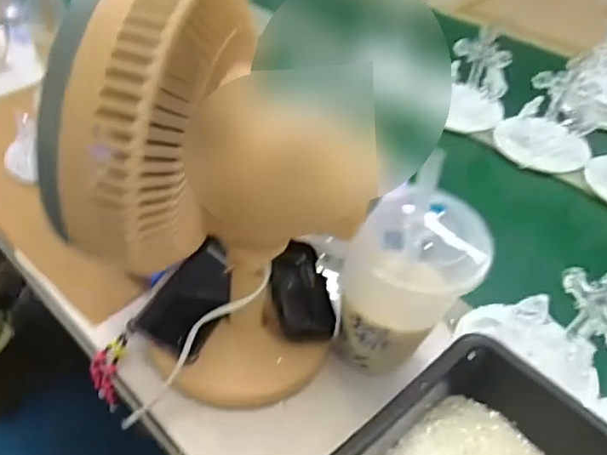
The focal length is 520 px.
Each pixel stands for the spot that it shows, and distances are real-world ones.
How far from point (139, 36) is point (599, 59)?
32.96 inches

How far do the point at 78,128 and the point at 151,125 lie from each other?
0.041 meters

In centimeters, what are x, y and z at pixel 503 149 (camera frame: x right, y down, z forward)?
(28.5, -11.3, 81.9)

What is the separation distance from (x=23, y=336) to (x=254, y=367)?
97.4 cm

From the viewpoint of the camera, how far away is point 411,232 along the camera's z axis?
1.434 feet

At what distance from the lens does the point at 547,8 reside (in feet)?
3.751

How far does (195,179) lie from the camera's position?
1.214 feet

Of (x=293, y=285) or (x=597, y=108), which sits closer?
(x=293, y=285)

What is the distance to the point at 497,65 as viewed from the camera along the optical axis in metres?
0.850

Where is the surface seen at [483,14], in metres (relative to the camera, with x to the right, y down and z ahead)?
(0.381, -0.465, 1.227)

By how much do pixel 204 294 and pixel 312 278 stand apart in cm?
21.2

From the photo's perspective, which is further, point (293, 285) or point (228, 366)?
point (293, 285)

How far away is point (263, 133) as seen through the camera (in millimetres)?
361

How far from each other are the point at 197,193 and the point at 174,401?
0.691ft

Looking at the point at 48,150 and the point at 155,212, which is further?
the point at 155,212

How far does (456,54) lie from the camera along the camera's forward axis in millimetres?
886

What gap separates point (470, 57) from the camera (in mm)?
874

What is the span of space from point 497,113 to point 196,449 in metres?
0.705

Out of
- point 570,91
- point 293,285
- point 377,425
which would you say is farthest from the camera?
point 570,91

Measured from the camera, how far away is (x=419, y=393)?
407 millimetres

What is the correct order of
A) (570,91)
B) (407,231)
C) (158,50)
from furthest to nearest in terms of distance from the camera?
(570,91) → (407,231) → (158,50)

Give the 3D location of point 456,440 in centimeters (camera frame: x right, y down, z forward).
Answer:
(12.4, 17.8, 45.2)

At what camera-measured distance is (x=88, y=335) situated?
509mm
